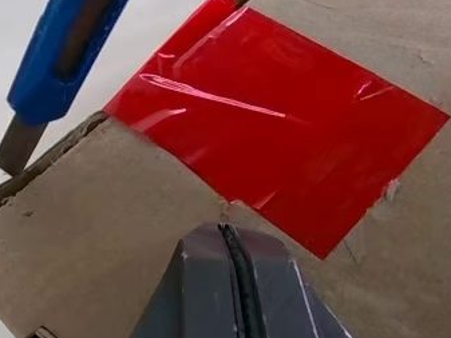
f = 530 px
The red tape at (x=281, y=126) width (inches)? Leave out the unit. 2.3
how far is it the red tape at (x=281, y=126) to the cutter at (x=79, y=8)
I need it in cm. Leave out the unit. 5.0
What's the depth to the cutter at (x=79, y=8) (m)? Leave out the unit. 0.106
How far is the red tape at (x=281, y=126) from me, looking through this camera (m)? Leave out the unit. 0.119
